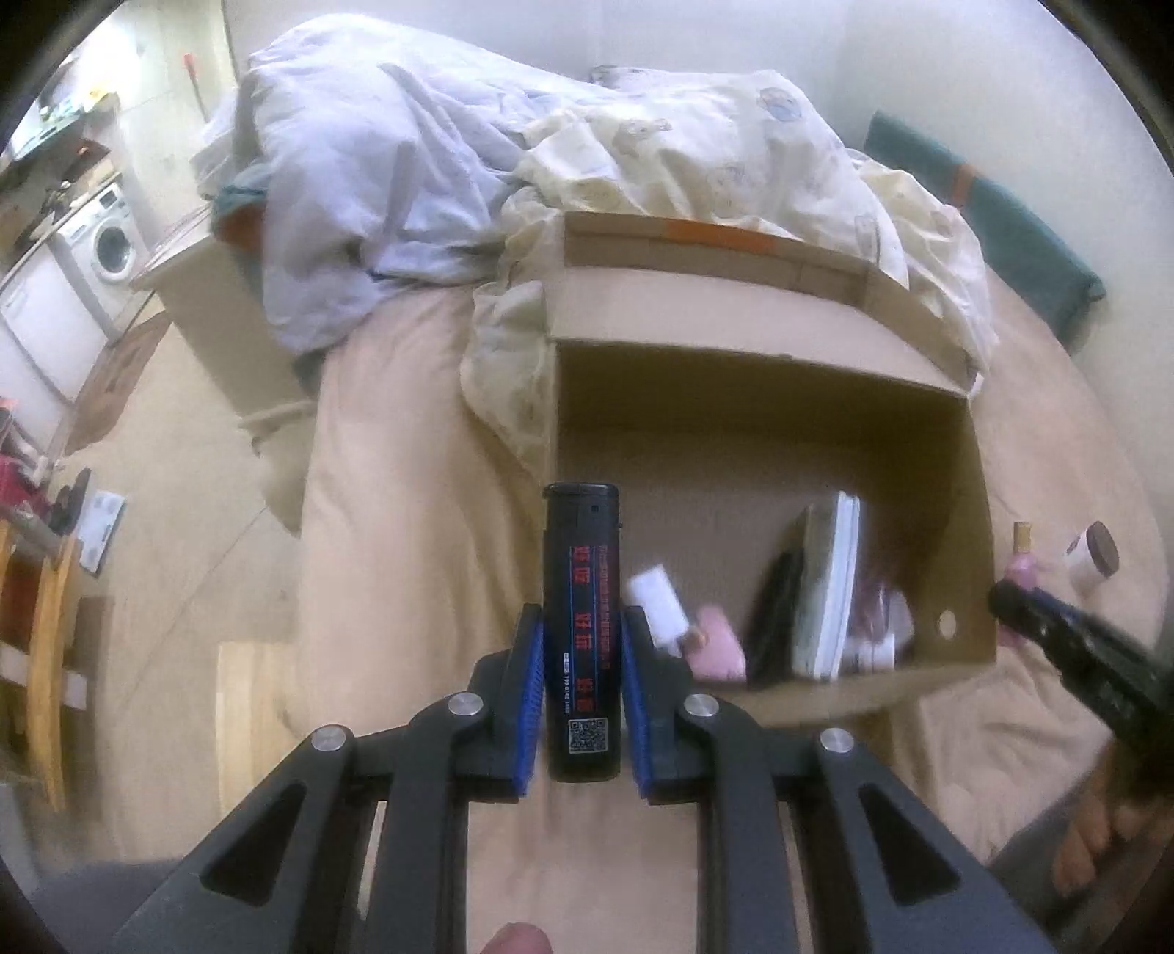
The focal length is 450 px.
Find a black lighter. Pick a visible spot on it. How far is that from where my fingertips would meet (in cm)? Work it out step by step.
Where the fingertips would meet: pixel (581, 616), depth ≈ 13.1 cm
Black lighter: pixel (580, 548), depth ≈ 10.8 cm
Forward = object depth - fingertip depth = 10.8 - 13.1 = -2.3 cm
Right of the fingertips ≈ 0.0 cm
Down from the fingertips ≈ -2.3 cm
Distance = sqrt(forward^2 + right^2 + down^2) = sqrt((-2.3)^2 + 0.0^2 + (-2.3)^2) = 3.3 cm
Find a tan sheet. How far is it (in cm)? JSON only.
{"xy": [422, 518], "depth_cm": 31.6}
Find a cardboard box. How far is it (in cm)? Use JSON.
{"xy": [727, 402], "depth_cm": 26.7}
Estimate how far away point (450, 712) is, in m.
0.072
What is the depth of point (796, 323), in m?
0.262
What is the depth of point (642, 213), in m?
0.341
